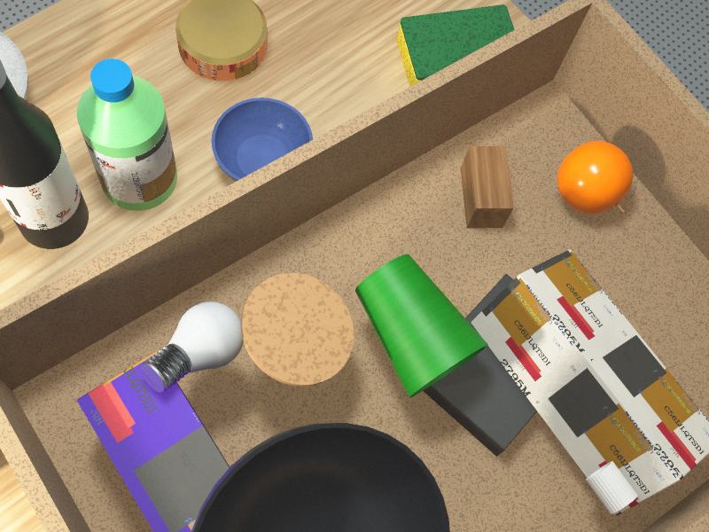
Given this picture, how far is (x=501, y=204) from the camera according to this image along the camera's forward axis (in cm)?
78.6

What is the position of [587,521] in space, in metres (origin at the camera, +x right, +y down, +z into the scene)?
(0.188, 0.206, 0.728)

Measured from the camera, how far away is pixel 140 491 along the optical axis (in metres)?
0.62

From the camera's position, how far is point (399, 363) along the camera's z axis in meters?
0.69

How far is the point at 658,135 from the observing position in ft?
2.62

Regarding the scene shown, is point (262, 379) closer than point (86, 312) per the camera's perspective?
No

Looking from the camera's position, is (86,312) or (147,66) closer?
(86,312)

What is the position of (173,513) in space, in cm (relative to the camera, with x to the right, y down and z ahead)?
(-12.4, 16.9, 61.5)

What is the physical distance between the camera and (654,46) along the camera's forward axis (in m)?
2.07

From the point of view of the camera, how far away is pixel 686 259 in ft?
2.71

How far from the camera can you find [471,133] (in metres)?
0.86

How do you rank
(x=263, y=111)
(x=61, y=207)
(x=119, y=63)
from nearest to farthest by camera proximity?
1. (x=119, y=63)
2. (x=61, y=207)
3. (x=263, y=111)

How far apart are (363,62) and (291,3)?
98 millimetres

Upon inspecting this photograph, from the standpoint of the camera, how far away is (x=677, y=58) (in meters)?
2.07

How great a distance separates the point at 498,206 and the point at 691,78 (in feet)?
4.80

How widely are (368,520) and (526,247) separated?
305 millimetres

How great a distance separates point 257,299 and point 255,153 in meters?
0.21
